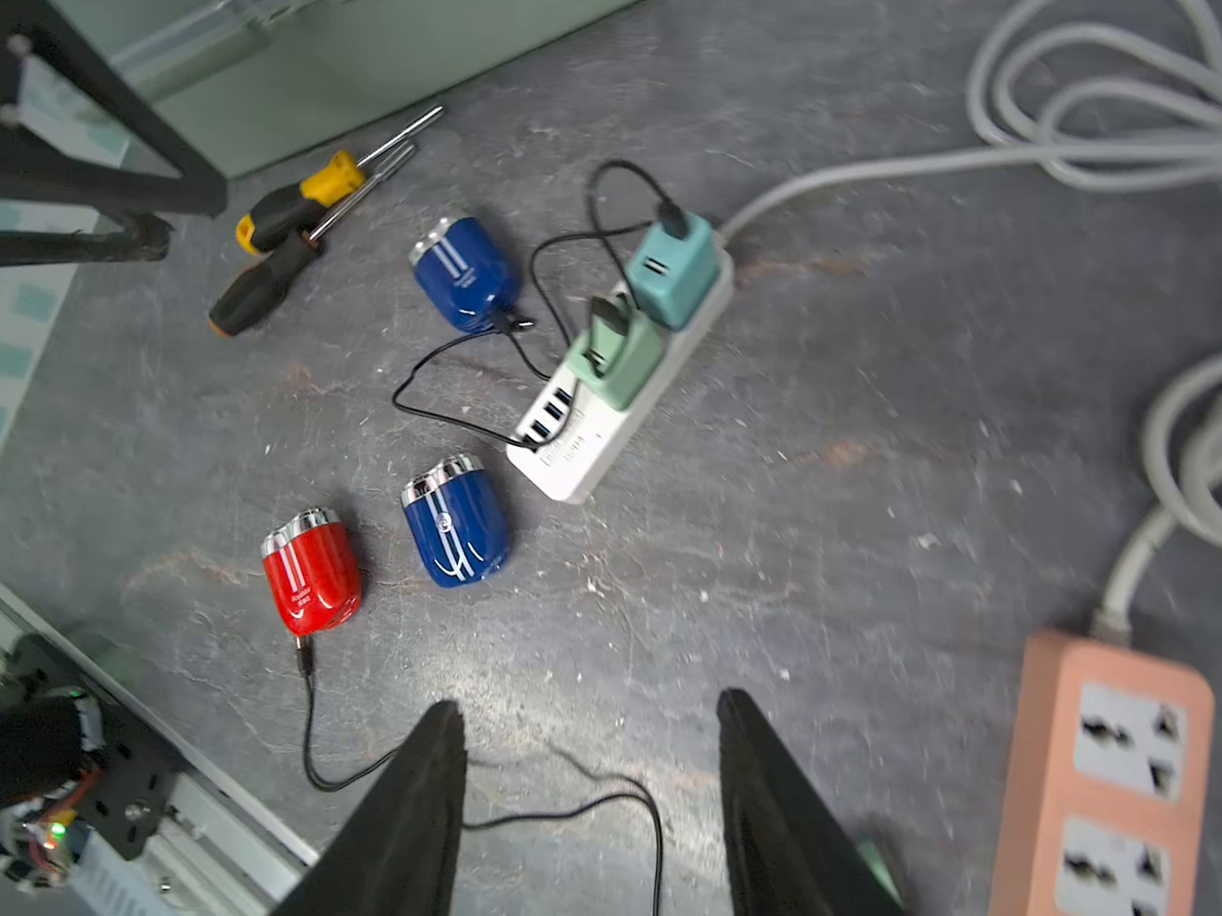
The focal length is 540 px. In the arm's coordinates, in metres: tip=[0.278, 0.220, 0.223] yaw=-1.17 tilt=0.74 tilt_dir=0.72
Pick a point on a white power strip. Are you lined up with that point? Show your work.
White power strip: pixel (567, 465)
Going straight down, the gripper lands at: (693, 633)
Error right in the picture ≈ -0.062 m
Error up in the picture ≈ 0.084 m
Picture right, in the arm's axes = (cos(yaw), sin(yaw)) = (cos(-1.17), sin(-1.17)) = (0.390, -0.921)
Picture up, in the arm's axes = (-sin(yaw), cos(yaw)) = (0.921, 0.390)
Move = error right × picture right + error up × picture up = -0.062 × (0.390, -0.921) + 0.084 × (0.921, 0.390) = (0.053, 0.090) m
New position = tip + move = (0.278, 0.220) + (0.053, 0.090) = (0.331, 0.310) m
Length of the move = √(0.053² + 0.090²) = 0.104 m
Lined up (within 0.02 m)? 0.104 ≥ 0.02, so no
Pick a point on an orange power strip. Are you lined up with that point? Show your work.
Orange power strip: pixel (1116, 711)
Going straight down, the gripper lands at: (693, 633)
Error right in the picture ≈ 0.170 m
Error up in the picture ≈ -0.020 m
Picture right, in the arm's axes = (cos(yaw), sin(yaw)) = (cos(-1.17), sin(-1.17)) = (0.390, -0.921)
Picture up, in the arm's axes = (-sin(yaw), cos(yaw)) = (0.921, 0.390)
Move = error right × picture right + error up × picture up = 0.170 × (0.390, -0.921) + (-0.020) × (0.921, 0.390) = (0.048, -0.164) m
New position = tip + move = (0.278, 0.220) + (0.048, -0.164) = (0.326, 0.056) m
Length of the move = √(0.048² + (-0.164)²) = 0.171 m
Lined up (within 0.02 m)? 0.171 ≥ 0.02, so no
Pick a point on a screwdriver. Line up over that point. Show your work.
Screwdriver: pixel (259, 289)
Going straight down, the gripper lands at: (693, 633)
Error right in the picture ≈ -0.308 m
Error up in the picture ≈ 0.221 m
Picture right, in the arm's axes = (cos(yaw), sin(yaw)) = (cos(-1.17), sin(-1.17)) = (0.390, -0.921)
Picture up, in the arm's axes = (-sin(yaw), cos(yaw)) = (0.921, 0.390)
Move = error right × picture right + error up × picture up = -0.308 × (0.390, -0.921) + 0.221 × (0.921, 0.390) = (0.083, 0.370) m
New position = tip + move = (0.278, 0.220) + (0.083, 0.370) = (0.361, 0.590) m
Length of the move = √(0.083² + 0.370²) = 0.379 m
Already lined up (within 0.02 m)? 0.379 ≥ 0.02, so no
